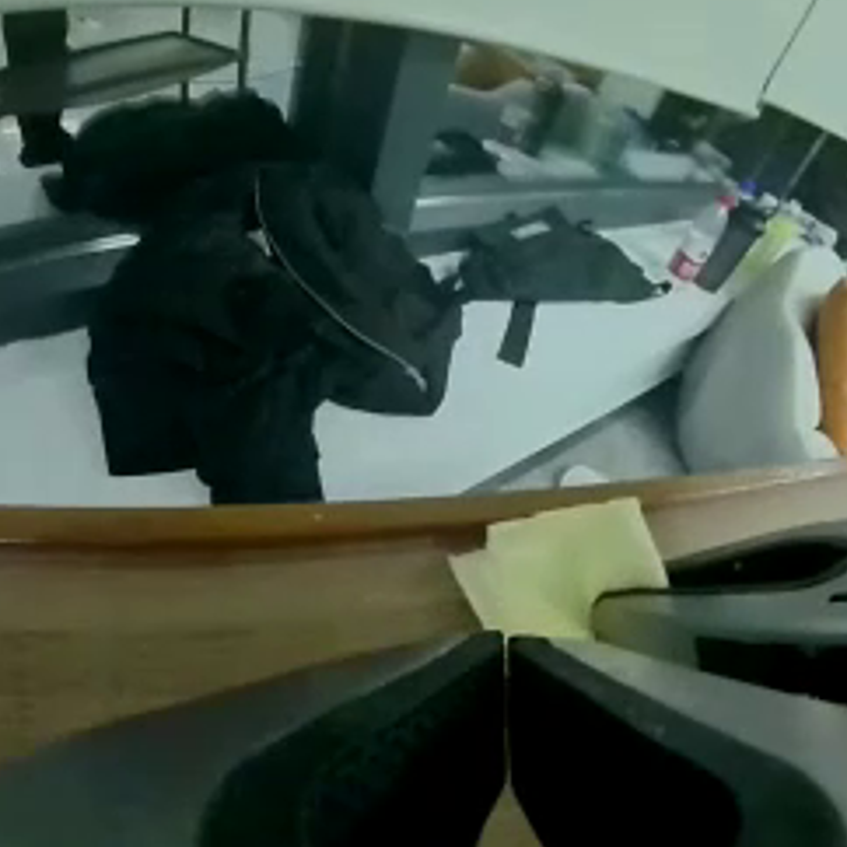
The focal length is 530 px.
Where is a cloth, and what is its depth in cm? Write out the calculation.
Position in the image: (554, 558)
Opposite edges: (466, 603), (655, 551)
Span in pixels = sqrt((655 - 466)^2 + (603 - 551)^2) = 196 px
Actual span ≈ 7.1 cm
Depth = focal length * actual span / span in pixels = 530 * 7.1 / 196 = 19.2 cm
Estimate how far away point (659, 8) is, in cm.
61.8
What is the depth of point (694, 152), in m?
1.92
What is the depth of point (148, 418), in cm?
43.9
